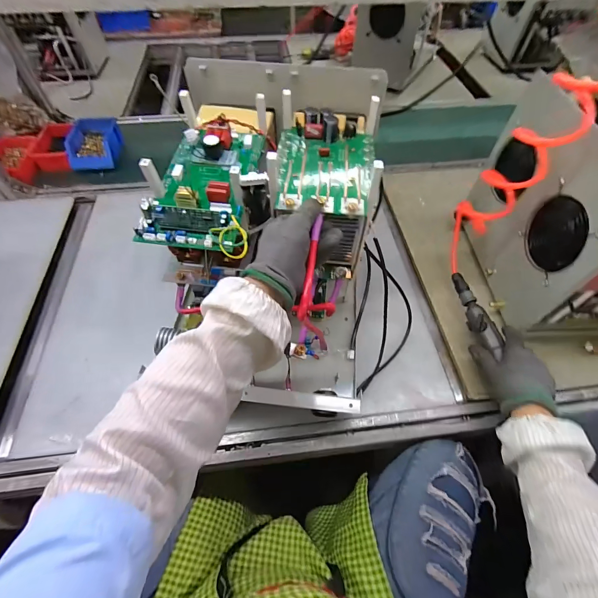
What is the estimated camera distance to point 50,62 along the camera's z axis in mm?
1038

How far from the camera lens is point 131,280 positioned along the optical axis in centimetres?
65.7

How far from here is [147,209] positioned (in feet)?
1.284

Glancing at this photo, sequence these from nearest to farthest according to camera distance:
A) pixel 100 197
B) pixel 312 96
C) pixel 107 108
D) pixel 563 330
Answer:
pixel 312 96 < pixel 563 330 < pixel 100 197 < pixel 107 108

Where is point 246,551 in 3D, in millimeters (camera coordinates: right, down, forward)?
(-81, 386, 488)

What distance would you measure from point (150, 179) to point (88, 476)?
1.085ft

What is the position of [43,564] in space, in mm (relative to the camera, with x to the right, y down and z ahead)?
(-147, 153, 183)

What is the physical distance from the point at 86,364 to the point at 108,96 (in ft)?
3.269

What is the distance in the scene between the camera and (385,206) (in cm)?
78.1

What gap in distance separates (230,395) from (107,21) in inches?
61.57

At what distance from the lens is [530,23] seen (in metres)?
1.103

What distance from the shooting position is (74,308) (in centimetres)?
60.1

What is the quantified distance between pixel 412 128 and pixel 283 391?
3.079ft

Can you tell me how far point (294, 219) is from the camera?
35.8cm

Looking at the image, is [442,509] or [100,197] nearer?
[442,509]

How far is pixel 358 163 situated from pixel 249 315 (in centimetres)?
29.5

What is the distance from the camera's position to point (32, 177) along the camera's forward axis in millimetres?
817

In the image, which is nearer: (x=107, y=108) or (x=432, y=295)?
(x=432, y=295)

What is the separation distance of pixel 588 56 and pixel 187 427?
1.352 meters

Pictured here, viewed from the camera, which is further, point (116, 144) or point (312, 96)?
point (116, 144)

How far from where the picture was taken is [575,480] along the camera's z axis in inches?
13.73

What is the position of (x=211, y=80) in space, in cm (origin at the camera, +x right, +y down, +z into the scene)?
(-14.3, -35.8, 52.3)

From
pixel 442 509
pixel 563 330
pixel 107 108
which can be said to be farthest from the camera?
pixel 107 108
